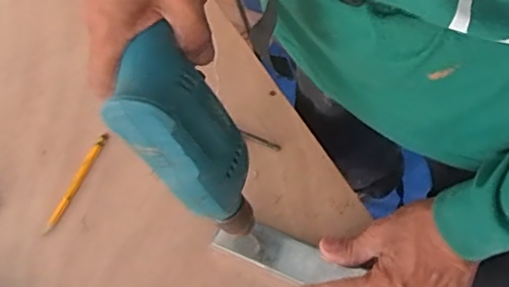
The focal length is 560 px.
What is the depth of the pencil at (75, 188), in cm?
62.0
